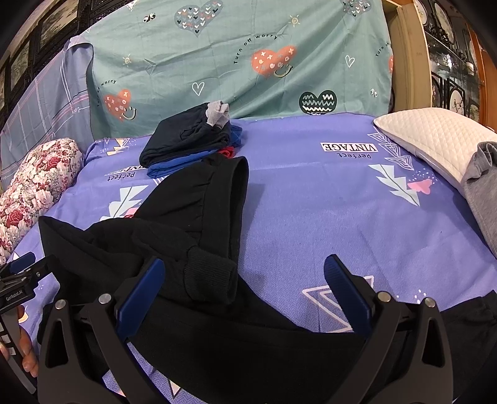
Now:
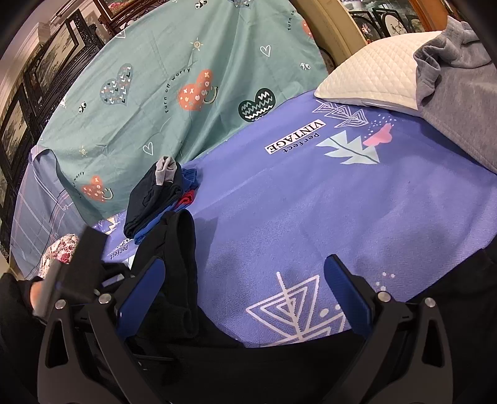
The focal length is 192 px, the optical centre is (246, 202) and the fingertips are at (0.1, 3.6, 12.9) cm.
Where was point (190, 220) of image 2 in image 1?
[246, 172]
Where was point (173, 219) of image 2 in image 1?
[227, 163]
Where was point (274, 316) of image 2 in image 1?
[335, 305]
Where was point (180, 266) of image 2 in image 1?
[223, 218]
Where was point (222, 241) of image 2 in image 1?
[271, 211]
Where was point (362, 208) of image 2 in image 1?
[406, 236]
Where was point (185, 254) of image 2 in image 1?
[233, 205]
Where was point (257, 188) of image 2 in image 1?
[310, 175]
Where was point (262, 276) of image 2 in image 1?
[321, 261]
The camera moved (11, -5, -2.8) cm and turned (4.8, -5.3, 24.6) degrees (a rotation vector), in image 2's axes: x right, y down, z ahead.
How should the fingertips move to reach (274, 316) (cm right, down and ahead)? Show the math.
In image 1: (335, 305)
Lens distortion: too large to triangulate
Depth ~ 16.8 cm
Right of the camera ~ 2.9 cm
Down from the camera ~ 11.5 cm
Offset = (right, down, depth) - fingertips = (2.9, 11.5, 16.8) - (0.1, 3.6, 12.9) = (2.8, 7.9, 3.9) cm
Between the fingers? no
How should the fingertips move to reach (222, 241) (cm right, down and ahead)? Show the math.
In image 1: (271, 211)
Lens distortion: small
Corrected for the turn = (271, 211) rotated by (-4.8, 5.3, -24.6) degrees = (294, 212)
Disparity in x = 294 - 222 = 72 px
Pixels from centre = 294 - 246 = 48 px
Depth = (focal length * move right - pixels from centre * move ahead) / disparity = (192 * 11 - 48 * (-2.8)) / 72 = (2112 - (-134.4)) / 72 = 2246.4 / 72 = 31.2 cm
Right of the camera ~ -3.9 cm
Down from the camera ~ 6.5 cm
Offset = (right, down, depth) - fingertips = (-3.9, 6.5, 31.2) - (0.1, 3.6, 12.9) = (-4.0, 2.9, 18.3) cm
Between the fingers? no
